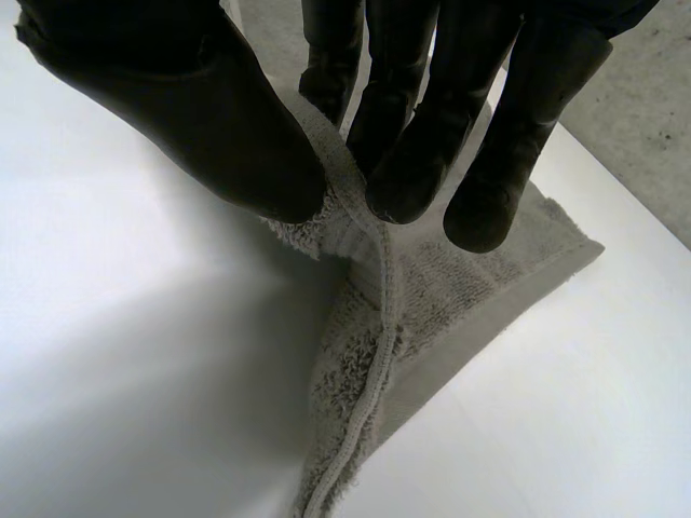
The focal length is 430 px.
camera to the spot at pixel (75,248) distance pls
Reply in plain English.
About 7in from the camera.
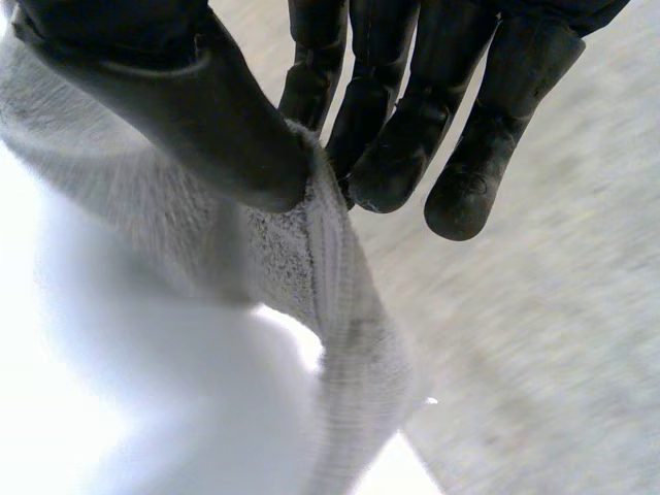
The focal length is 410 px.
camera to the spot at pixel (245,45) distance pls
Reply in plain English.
About 29in from the camera.
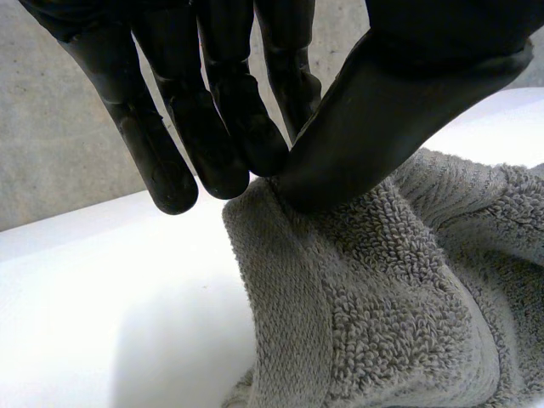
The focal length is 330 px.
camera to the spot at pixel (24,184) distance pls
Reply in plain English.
About 21in from the camera.
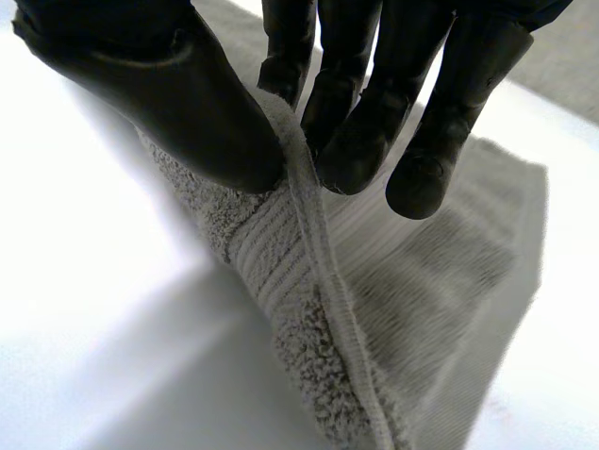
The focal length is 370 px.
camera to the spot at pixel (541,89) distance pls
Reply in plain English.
About 25in from the camera.
